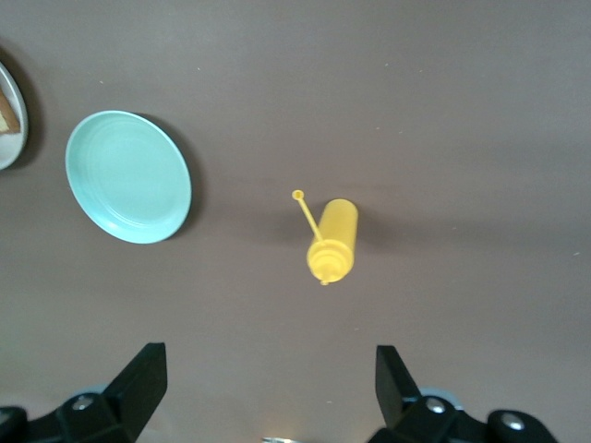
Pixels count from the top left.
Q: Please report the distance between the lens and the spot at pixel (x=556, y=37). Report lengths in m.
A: around 0.377 m
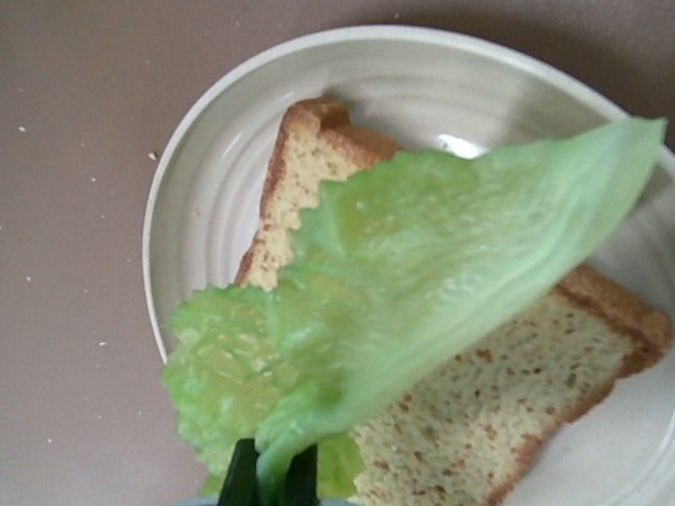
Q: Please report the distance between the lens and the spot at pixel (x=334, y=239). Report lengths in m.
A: around 0.134 m
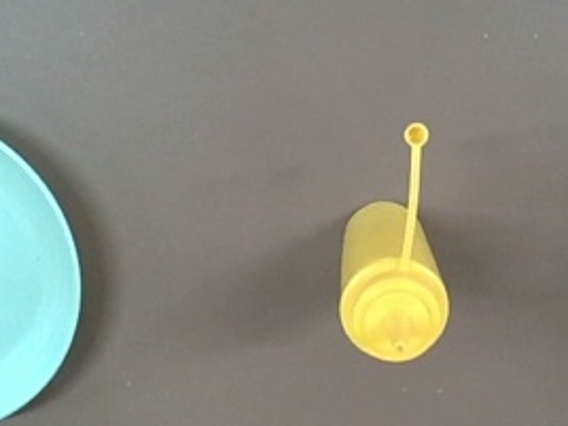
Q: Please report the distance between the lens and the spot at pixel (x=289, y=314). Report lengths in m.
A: around 0.504 m
